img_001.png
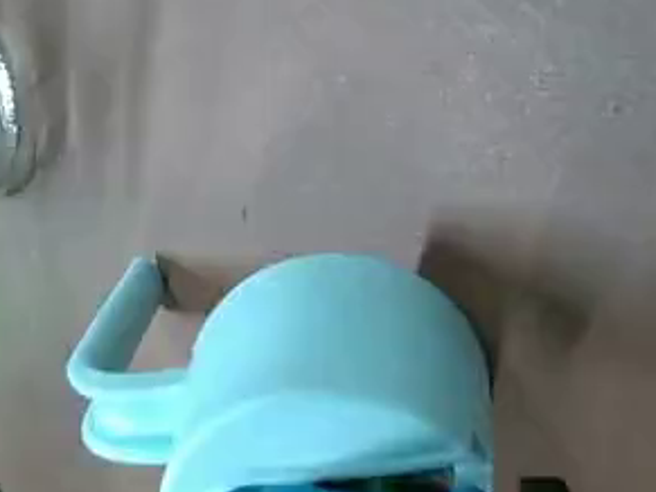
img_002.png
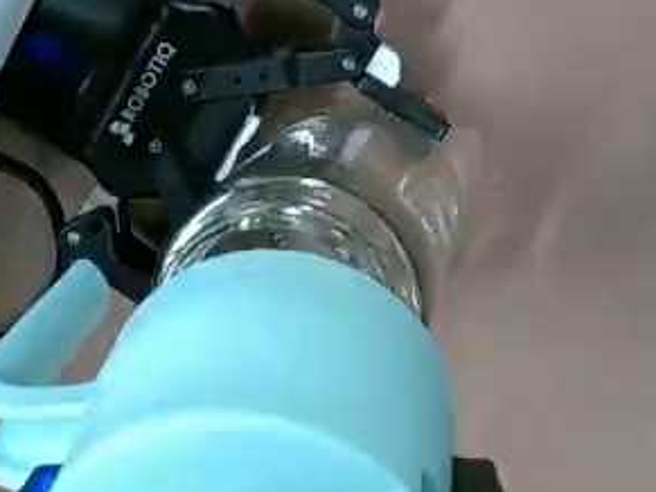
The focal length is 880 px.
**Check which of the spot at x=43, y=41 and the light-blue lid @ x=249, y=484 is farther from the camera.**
Probably the spot at x=43, y=41.

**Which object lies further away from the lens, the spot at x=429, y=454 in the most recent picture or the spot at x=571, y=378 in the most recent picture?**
It would be the spot at x=571, y=378 in the most recent picture.

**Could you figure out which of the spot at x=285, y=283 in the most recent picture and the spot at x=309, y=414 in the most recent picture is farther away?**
It's the spot at x=285, y=283 in the most recent picture.

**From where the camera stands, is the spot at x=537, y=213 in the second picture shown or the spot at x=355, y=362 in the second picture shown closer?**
The spot at x=355, y=362 in the second picture shown, it seems.

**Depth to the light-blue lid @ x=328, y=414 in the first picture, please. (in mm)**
I'd estimate 144 millimeters.

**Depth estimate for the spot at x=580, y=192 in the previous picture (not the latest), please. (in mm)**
Around 164 millimeters.

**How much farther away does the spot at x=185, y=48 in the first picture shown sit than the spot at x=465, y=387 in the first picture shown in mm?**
My estimate is 78 millimeters.

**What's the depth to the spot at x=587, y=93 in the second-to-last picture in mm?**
Close to 156 millimeters.

